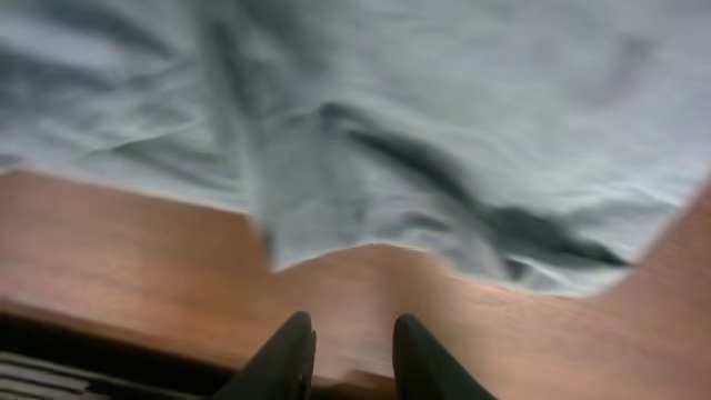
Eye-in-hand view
The z-distance from the camera to the T-shirt located at [444, 111] is 5.8 in.
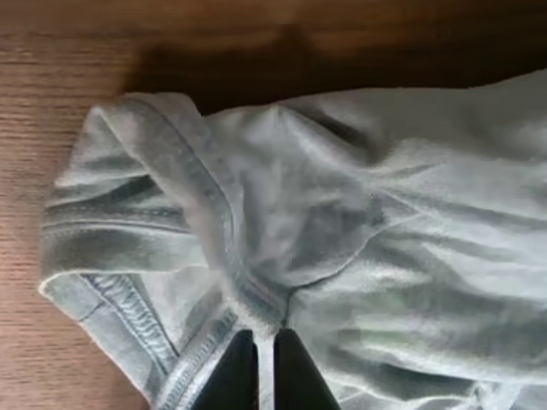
The z-distance from the camera to the spot at [446, 246] is 5.3 in.
